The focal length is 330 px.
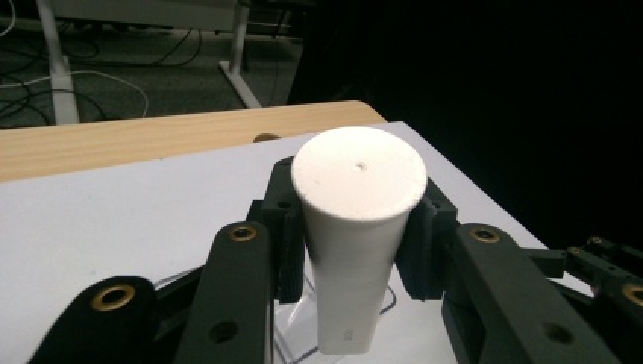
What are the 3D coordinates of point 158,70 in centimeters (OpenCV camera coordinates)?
(-79.5, -54.5, 159.6)

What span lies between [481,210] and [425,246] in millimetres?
419

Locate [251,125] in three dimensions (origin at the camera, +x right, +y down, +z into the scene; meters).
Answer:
(-0.099, -0.080, 0.463)

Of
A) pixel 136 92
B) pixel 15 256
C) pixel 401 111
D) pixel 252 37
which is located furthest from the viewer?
pixel 252 37

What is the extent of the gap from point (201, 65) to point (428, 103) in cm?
127.8

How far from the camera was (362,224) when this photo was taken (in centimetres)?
7.7

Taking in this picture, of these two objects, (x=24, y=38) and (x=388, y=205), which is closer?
(x=388, y=205)

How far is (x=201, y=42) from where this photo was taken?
193.6cm

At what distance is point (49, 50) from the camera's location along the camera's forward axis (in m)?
1.237

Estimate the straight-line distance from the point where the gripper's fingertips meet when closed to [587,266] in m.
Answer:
0.224

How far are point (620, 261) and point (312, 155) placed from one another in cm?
28.7

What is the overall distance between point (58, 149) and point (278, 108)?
11.16 inches

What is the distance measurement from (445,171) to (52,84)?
1.506 metres

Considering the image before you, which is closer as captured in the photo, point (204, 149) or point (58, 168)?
point (58, 168)

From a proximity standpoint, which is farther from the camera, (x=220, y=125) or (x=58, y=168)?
(x=220, y=125)

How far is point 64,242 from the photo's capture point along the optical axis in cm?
25.1

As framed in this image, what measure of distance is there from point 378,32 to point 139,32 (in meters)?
1.406

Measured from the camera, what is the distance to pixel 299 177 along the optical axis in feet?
0.275

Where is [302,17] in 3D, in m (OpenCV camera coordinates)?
(-0.133, -1.152, 2.292)

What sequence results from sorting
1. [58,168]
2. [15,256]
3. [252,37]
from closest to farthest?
[15,256] < [58,168] < [252,37]

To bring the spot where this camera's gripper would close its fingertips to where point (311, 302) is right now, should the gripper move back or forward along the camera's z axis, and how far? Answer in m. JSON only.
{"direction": "forward", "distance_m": 0.164}

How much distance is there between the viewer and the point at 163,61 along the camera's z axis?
5.456 feet

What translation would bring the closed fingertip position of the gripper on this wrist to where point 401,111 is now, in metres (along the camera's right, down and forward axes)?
(0.259, -0.246, 0.996)

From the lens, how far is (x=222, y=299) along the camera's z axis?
0.182 ft

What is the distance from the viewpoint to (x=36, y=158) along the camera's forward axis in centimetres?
31.8

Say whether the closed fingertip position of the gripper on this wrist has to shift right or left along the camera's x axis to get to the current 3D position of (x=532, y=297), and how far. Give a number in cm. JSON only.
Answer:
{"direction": "right", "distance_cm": 2.7}

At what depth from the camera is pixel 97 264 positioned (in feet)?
0.809
